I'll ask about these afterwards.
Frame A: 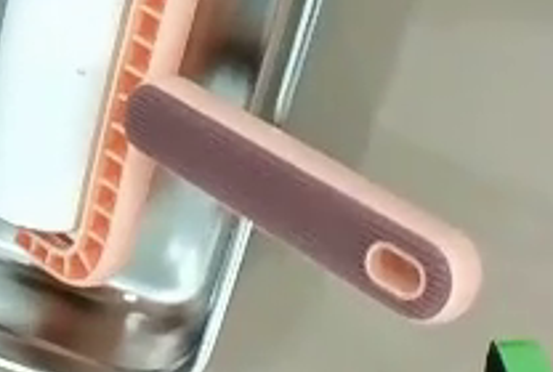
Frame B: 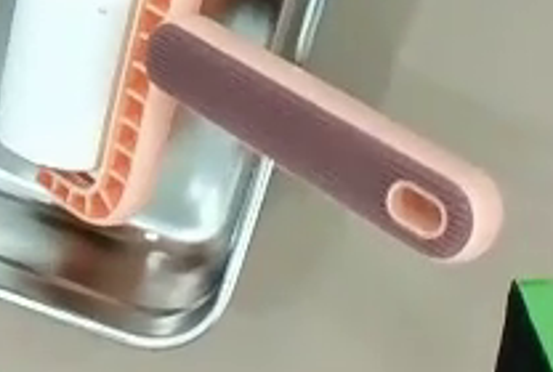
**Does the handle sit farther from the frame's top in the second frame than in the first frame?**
no

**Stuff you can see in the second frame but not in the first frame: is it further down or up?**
down

